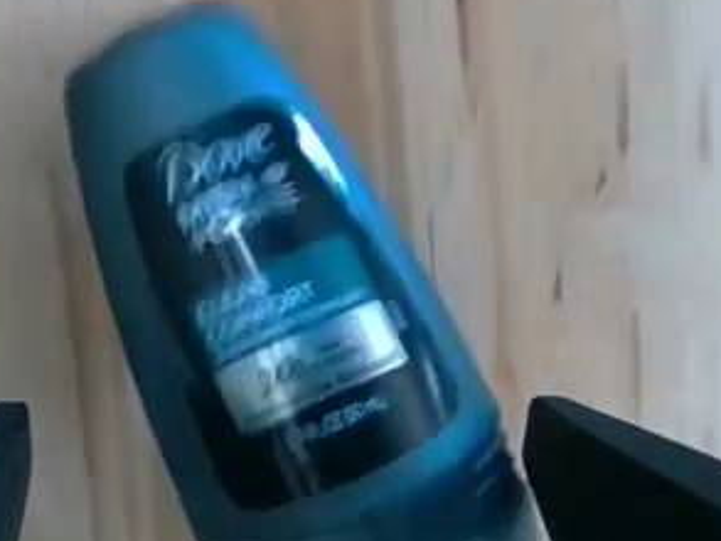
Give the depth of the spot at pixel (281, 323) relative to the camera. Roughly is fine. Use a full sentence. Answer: The z-distance from the camera to the spot at pixel (281, 323) is 9 centimeters.
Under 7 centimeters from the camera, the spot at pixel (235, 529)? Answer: no
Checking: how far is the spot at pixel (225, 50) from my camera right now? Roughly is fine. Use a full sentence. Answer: The range from the camera to the spot at pixel (225, 50) is 10 centimeters.
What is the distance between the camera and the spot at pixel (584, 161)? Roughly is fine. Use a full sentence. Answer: The camera sees the spot at pixel (584, 161) at a depth of 14 centimeters.
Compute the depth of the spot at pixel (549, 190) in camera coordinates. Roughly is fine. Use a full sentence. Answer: Measured from the camera, the spot at pixel (549, 190) is 14 centimeters away.
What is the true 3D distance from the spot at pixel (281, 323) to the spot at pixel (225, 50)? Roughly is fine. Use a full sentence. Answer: The spot at pixel (281, 323) and the spot at pixel (225, 50) sit about 4 centimeters from each other.
